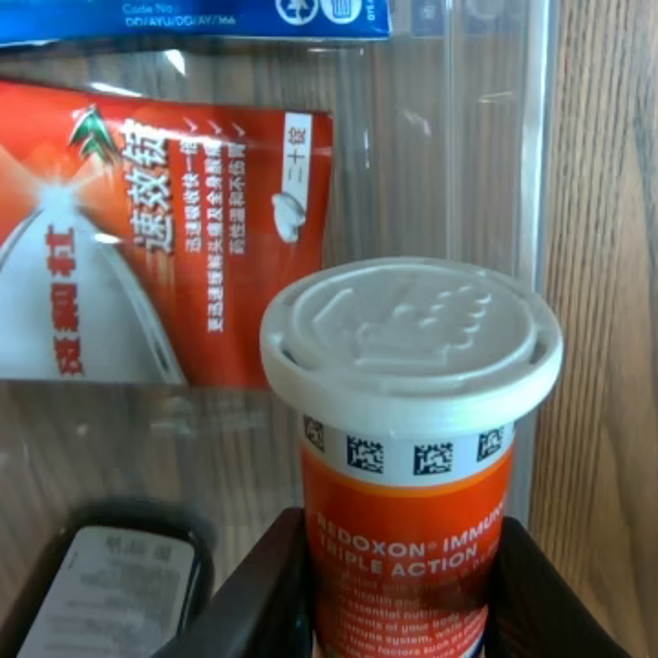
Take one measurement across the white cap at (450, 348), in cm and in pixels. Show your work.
Physical span ~ 3.5 cm
Edges: (262, 348), (562, 348)
Apparent span = 562 - 262 = 300 px
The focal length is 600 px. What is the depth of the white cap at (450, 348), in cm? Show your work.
Distance from the camera = focal length * physical span / apparent span = 600 * 3.5 / 300 = 7.0 cm
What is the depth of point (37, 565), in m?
0.206
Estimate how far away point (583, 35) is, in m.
0.169
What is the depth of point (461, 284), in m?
0.082
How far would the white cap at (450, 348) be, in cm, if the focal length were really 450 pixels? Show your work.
Distance from the camera = focal length * physical span / apparent span = 450 * 3.5 / 300 = 5.2 cm
